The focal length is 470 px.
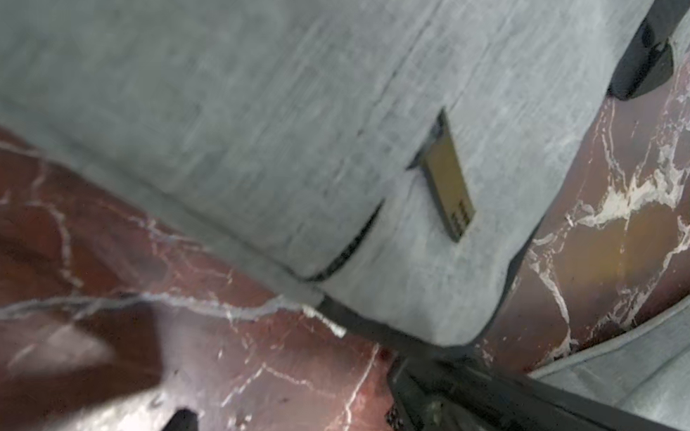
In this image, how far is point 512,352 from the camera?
0.664 feet

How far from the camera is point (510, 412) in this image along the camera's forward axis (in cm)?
12.3

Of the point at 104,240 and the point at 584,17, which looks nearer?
the point at 104,240

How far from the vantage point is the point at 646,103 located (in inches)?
8.46

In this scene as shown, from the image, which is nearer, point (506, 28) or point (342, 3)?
point (342, 3)

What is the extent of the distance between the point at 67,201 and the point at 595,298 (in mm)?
235

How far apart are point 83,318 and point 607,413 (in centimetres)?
12.4

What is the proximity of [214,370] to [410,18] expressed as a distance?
3.36 inches

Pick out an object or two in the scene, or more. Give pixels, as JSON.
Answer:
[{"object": "small tan label", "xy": [446, 178]}]

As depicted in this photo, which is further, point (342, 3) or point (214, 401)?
point (214, 401)

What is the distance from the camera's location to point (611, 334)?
0.875ft

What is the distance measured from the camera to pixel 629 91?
19.4 centimetres

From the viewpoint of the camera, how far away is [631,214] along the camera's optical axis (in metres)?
0.239

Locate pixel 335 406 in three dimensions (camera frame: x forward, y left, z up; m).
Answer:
(0.144, 0.003, -0.051)

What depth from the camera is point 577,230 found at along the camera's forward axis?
0.209 m

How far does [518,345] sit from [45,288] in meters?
0.176

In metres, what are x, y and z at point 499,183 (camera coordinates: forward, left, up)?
(0.124, -0.039, 0.008)

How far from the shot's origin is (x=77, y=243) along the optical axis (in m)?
0.085
